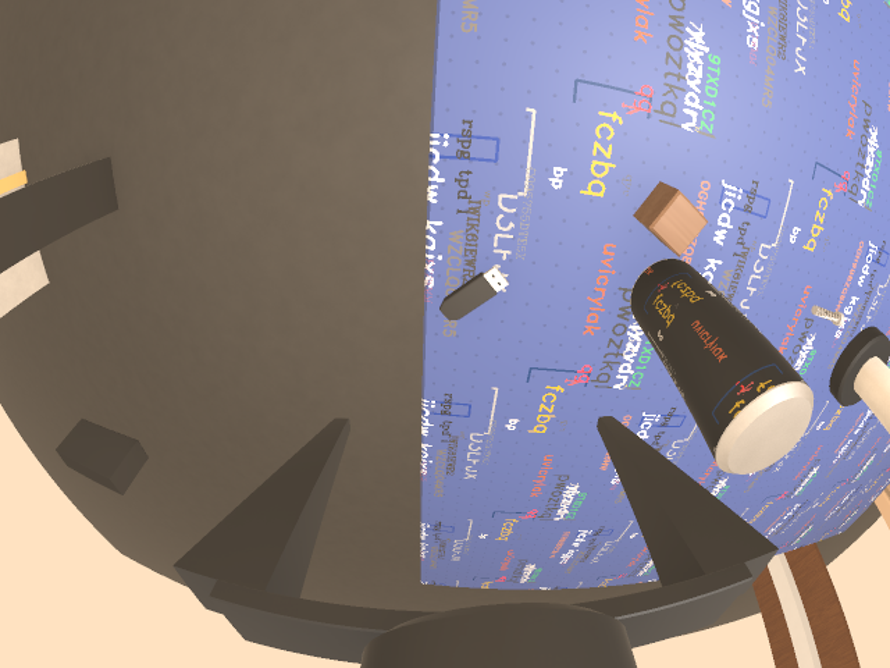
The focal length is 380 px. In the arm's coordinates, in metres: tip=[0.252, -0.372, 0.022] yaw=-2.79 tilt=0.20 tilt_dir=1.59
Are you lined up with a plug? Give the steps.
Plug: at (473, 294)
Where the gripper would land: (478, 305)
Offset right in the image: about -0.004 m
Offset up in the image: about 0.008 m
Image right, in the arm's axes = (cos(yaw), sin(yaw)) = (cos(-2.79), sin(-2.79)) = (-0.939, -0.344)
Image up, in the arm's axes = (-sin(yaw), cos(yaw)) = (0.344, -0.939)
Move = offset right * image right + offset up * image up = -0.004 * (-0.939, -0.344) + 0.008 * (0.344, -0.939) = (0.007, -0.006) m
Goal = tip + move = (0.252, -0.372) + (0.007, -0.006) = (0.259, -0.378) m
Length of the move = sqrt(0.007^2 + (-0.006)^2) = 0.009 m
Lined up (within 0.02 m)? 0.009 < 0.02, so yes
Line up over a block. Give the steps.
Block: at (670, 217)
Where the gripper would land: (478, 305)
Offset right in the image: about 0.102 m
Offset up in the image: about 0.070 m
Image right, in the arm's axes = (cos(yaw), sin(yaw)) = (cos(-2.79), sin(-2.79)) = (-0.939, -0.344)
Image up, in the arm's axes = (-sin(yaw), cos(yaw)) = (0.344, -0.939)
Move = offset right * image right + offset up * image up = 0.102 * (-0.939, -0.344) + 0.070 * (0.344, -0.939) = (-0.072, -0.101) m
Goal = tip + move = (0.252, -0.372) + (-0.072, -0.101) = (0.180, -0.473) m
Length of the move = sqrt((-0.072)^2 + (-0.101)^2) = 0.124 m
Already lined up (within 0.02 m)? 0.124 >= 0.02, so no
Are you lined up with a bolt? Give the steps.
Bolt: at (829, 315)
Where the gripper would land: (478, 305)
Offset right in the image: about 0.302 m
Offset up in the image: about 0.014 m, after correcting for the viewing angle (in raw pixels, the point is below the landing spot)
Image right, in the arm's axes = (cos(yaw), sin(yaw)) = (cos(-2.79), sin(-2.79)) = (-0.939, -0.344)
Image up, in the arm's axes = (-sin(yaw), cos(yaw)) = (0.344, -0.939)
Move = offset right * image right + offset up * image up = 0.302 * (-0.939, -0.344) + 0.014 * (0.344, -0.939) = (-0.279, -0.117) m
Goal = tip + move = (0.252, -0.372) + (-0.279, -0.117) = (-0.027, -0.489) m
Length of the move = sqrt((-0.279)^2 + (-0.117)^2) = 0.303 m
Lined up (within 0.02 m)? 0.303 >= 0.02, so no
